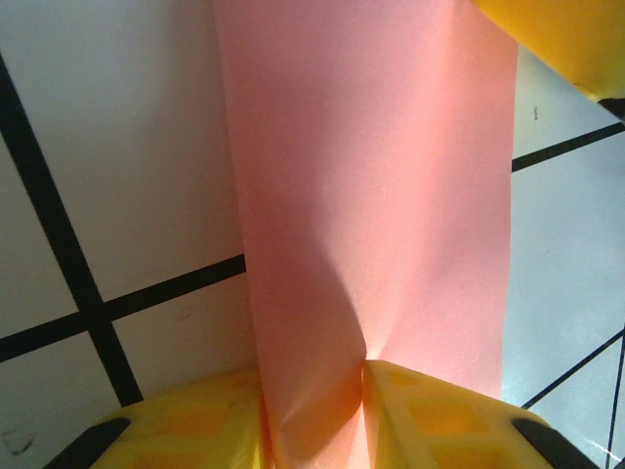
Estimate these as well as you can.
Checking: how far is the surface at (66, 387) from the surface at (499, 409)?
(A) 17 mm
(B) 47 mm
(C) 77 mm
(D) 28 mm
-> (C) 77 mm
As seen in the photo, which lies farther from the camera: the surface at (499, 409) or the surface at (353, 306)?
(A) the surface at (499, 409)
(B) the surface at (353, 306)
-> (B) the surface at (353, 306)
How far does the surface at (66, 387) lie from the point of view of this shot?
(A) 143 mm
(B) 33 mm
(C) 69 mm
-> (C) 69 mm
Estimate depth: the surface at (230, 290).
(A) 80 mm
(B) 38 mm
(C) 55 mm
(D) 116 mm
-> (A) 80 mm
